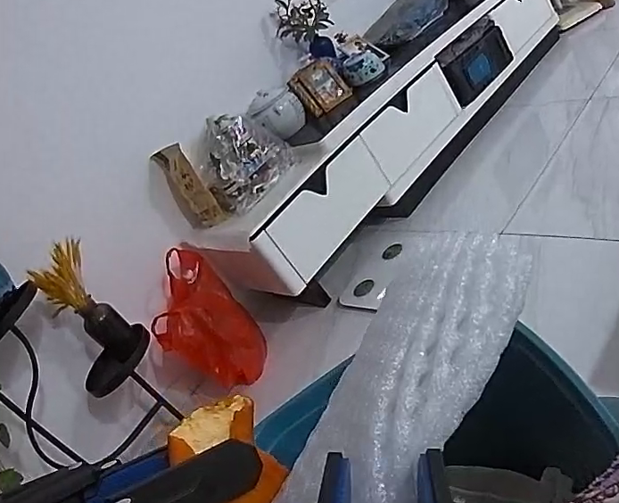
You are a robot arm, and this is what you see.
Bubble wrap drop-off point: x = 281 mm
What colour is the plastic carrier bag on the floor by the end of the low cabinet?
The carrier bag is red.
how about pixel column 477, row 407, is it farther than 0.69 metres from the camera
No.
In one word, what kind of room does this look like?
Lounge
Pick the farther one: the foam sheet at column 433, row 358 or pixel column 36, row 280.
Probably pixel column 36, row 280.
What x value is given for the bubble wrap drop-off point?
281 mm
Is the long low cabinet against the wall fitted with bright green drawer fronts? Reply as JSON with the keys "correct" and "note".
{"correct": false, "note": "The drawer fronts are white, not bright green."}
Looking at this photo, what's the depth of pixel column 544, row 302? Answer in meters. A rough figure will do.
1.2 metres or so.
